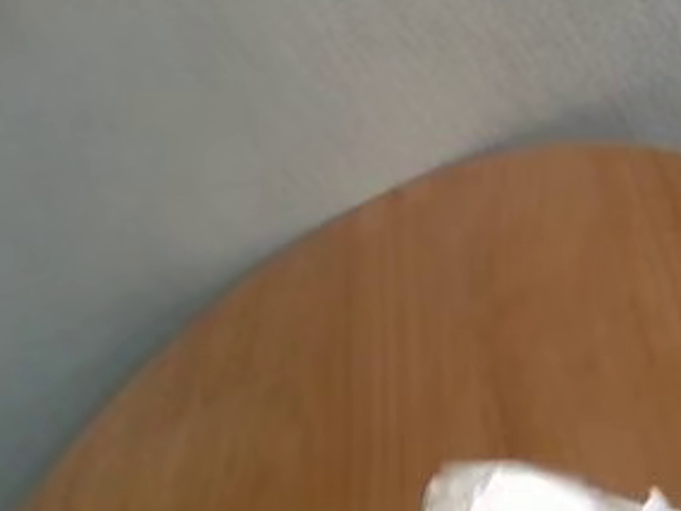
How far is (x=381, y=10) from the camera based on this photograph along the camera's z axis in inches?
19.57

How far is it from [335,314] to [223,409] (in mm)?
85

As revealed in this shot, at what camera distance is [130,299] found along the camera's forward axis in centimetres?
71.7

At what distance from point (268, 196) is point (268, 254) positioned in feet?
0.169

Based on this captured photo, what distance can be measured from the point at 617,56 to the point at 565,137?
0.057m

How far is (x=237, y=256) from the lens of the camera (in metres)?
0.656

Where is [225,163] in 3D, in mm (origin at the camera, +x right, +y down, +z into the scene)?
(-68, -54, 599)

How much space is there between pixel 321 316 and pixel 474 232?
0.343ft

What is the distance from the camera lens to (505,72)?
0.503 metres

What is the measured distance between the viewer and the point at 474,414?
1.266 ft

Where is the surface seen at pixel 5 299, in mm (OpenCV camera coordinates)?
(-250, 36, 754)

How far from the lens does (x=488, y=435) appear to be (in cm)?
37.1

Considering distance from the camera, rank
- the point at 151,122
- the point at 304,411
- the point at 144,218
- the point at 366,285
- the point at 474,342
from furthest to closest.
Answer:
the point at 144,218 > the point at 151,122 > the point at 366,285 > the point at 304,411 > the point at 474,342

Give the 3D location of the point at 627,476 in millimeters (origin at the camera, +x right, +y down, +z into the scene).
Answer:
(98, 75, 308)

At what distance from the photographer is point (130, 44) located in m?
0.553

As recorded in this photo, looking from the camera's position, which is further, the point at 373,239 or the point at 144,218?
the point at 144,218

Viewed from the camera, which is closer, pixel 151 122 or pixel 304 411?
pixel 304 411

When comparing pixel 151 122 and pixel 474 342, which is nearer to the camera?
pixel 474 342

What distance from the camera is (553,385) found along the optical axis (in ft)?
1.198

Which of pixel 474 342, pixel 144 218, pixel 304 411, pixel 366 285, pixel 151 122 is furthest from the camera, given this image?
pixel 144 218

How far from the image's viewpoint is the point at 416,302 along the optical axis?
0.476 m

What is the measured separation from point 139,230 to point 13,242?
0.338 feet

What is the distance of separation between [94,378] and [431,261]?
411 mm
